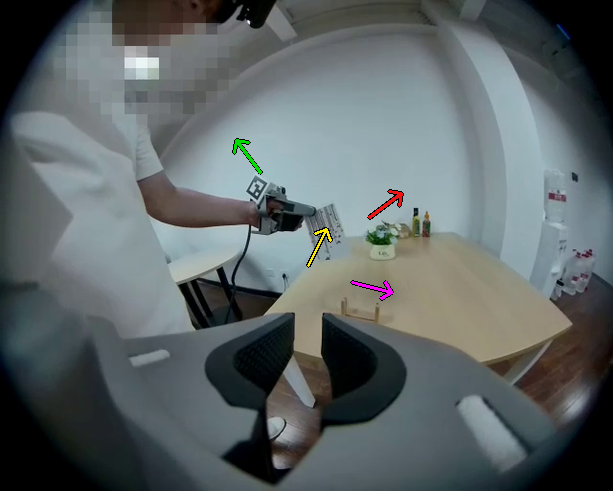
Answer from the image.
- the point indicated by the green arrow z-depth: 1.210 meters
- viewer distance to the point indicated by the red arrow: 0.881 meters
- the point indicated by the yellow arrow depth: 0.344 meters
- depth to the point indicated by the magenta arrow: 0.435 meters
